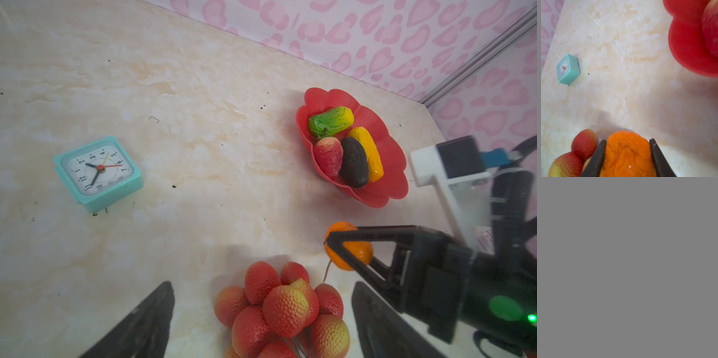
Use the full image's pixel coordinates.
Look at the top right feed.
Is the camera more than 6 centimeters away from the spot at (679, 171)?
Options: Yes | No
Yes
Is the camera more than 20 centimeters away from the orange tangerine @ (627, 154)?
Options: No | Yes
No
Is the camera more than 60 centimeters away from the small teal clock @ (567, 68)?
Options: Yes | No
No
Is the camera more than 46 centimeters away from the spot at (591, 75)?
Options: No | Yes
No
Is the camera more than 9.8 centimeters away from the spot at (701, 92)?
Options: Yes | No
Yes
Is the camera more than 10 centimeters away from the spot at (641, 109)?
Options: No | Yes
Yes
